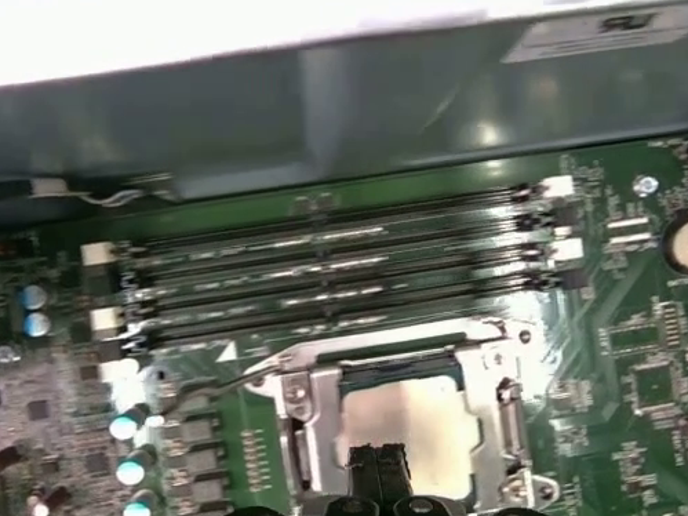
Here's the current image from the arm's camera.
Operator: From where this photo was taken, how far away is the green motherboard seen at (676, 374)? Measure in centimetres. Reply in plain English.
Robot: Looks like 19.7 cm.
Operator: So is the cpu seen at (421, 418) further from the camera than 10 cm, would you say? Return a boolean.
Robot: true
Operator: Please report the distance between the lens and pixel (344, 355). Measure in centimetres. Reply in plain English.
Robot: Close to 18.7 cm.
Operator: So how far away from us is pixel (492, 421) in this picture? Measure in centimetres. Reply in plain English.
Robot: 18.6 cm, roughly.
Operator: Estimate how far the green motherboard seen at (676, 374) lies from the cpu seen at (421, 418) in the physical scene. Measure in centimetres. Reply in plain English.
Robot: 9.6 cm or so.
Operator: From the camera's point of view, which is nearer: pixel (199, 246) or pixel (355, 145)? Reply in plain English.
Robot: Pixel (355, 145), I think.
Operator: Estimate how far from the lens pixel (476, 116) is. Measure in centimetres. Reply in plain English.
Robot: The camera is 12.9 cm from pixel (476, 116).
